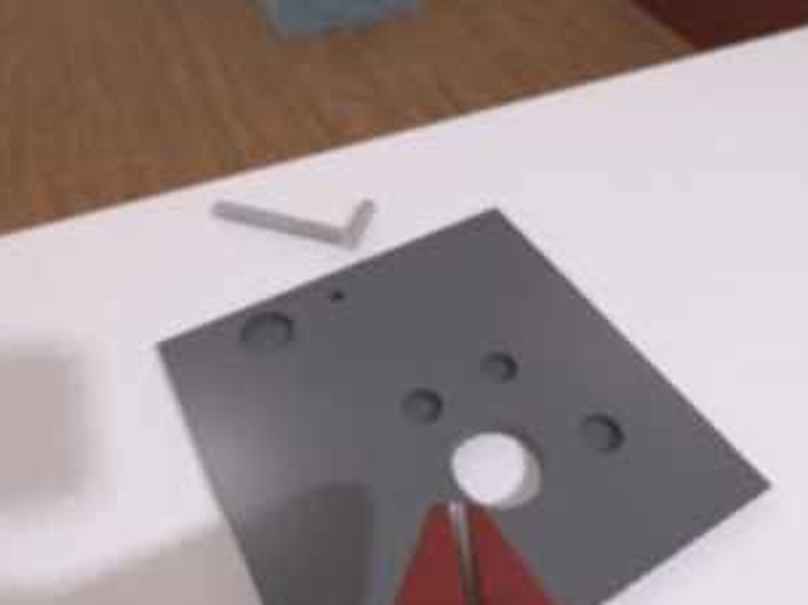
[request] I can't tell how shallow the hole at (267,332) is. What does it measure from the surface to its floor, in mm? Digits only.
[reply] 6
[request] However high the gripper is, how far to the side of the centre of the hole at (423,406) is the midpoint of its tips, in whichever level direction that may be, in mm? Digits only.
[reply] 50
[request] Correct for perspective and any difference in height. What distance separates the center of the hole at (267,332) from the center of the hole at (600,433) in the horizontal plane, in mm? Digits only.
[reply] 113
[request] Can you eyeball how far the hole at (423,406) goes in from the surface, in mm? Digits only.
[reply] 6
